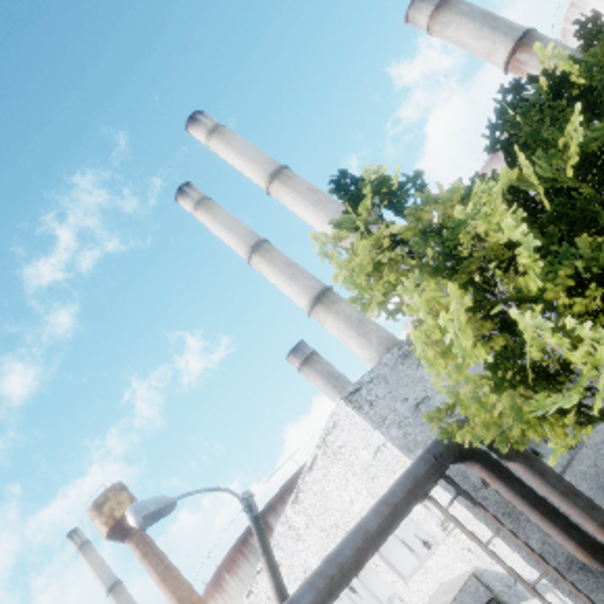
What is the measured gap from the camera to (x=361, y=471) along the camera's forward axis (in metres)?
20.6

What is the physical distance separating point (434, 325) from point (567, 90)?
10336 mm

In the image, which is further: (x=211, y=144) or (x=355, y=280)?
(x=211, y=144)

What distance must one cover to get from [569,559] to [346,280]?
28.8ft

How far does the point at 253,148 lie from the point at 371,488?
30642 mm

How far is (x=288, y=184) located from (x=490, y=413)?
32.1 meters

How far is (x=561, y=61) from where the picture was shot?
20.2 meters

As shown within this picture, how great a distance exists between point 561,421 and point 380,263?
14.8 feet

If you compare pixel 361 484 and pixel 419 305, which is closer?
pixel 419 305

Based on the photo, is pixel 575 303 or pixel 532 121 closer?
pixel 575 303

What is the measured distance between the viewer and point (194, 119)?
156ft

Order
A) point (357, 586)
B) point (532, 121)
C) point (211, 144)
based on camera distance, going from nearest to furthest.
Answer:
1. point (532, 121)
2. point (357, 586)
3. point (211, 144)

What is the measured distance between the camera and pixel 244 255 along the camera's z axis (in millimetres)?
50604

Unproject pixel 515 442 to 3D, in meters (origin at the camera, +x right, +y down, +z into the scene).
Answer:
(4.11, 2.64, 14.83)

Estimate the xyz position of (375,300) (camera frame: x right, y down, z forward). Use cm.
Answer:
(151, -13, 1505)

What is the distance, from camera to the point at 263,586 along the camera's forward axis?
92.7 feet

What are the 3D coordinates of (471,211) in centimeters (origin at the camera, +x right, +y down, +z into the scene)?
(346, -201, 1461)

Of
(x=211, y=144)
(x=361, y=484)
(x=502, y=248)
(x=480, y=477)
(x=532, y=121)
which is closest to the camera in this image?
(x=502, y=248)

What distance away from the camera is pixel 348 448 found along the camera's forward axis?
806 inches

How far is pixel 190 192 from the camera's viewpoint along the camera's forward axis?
52.4 m

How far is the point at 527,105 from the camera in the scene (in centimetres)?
1849

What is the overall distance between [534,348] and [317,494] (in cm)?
1158

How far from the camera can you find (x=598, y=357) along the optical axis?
13011 millimetres
